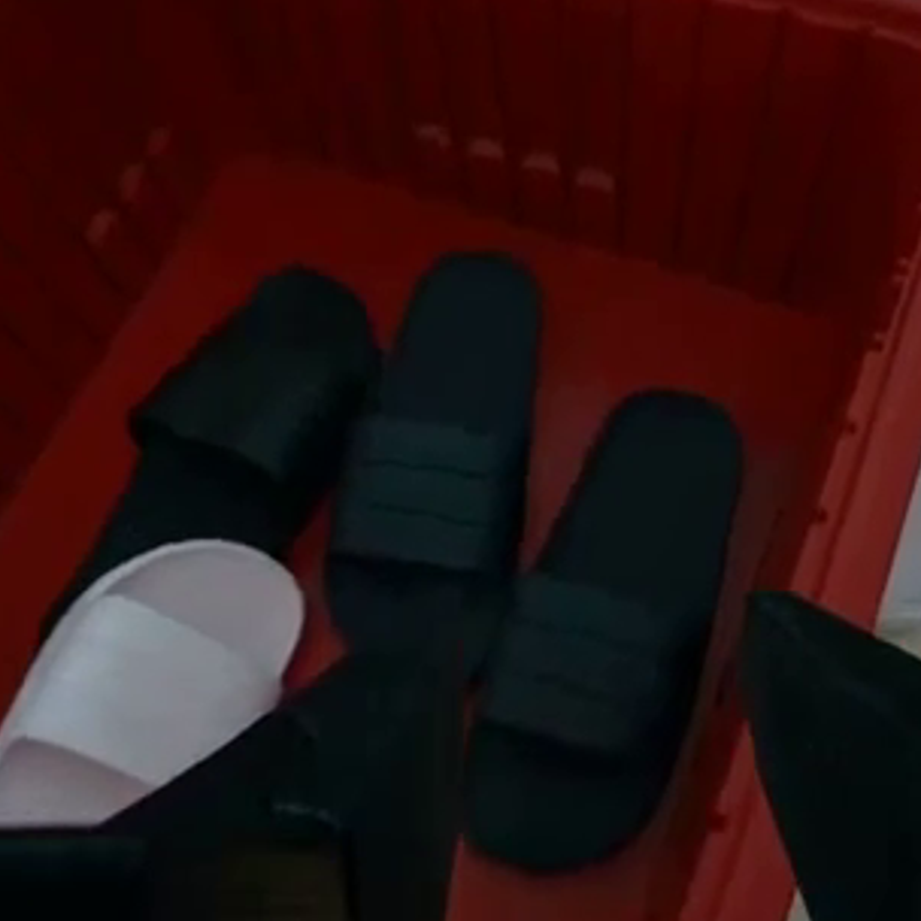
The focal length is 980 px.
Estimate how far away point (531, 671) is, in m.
0.411
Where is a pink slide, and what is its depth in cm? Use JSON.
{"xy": [152, 683], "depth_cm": 38.8}
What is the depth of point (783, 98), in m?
0.415
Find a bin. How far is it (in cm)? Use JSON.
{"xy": [198, 98], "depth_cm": 55.2}
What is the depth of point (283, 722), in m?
0.073
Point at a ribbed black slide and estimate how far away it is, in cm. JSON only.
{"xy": [604, 643], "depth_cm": 41.5}
